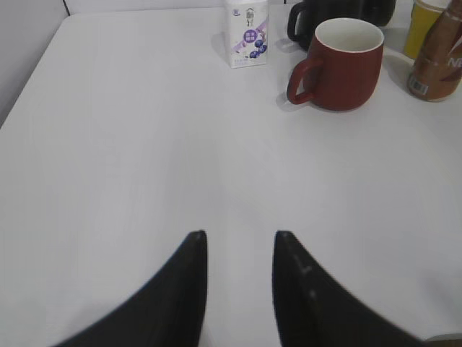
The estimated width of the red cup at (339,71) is 8.5 cm.
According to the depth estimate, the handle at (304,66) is 40.7 cm from the camera.
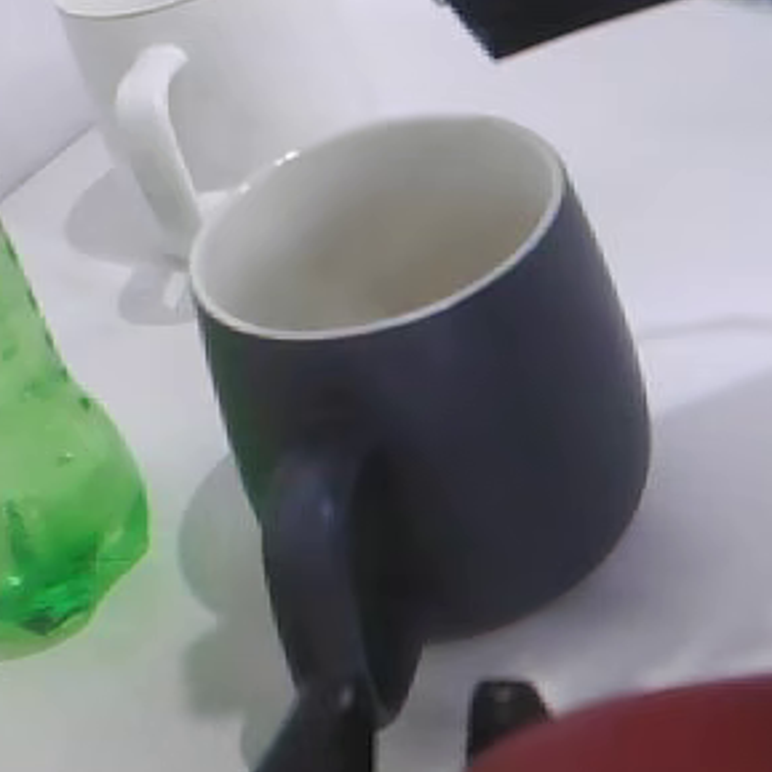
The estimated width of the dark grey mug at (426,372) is 8.4 cm.
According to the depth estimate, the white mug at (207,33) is 38.2 cm from the camera.
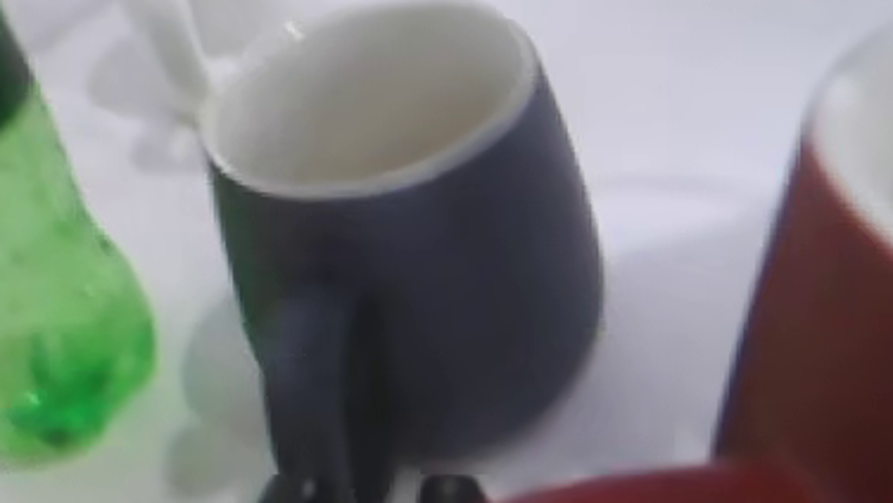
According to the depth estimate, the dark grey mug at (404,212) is 23.4 cm from the camera.
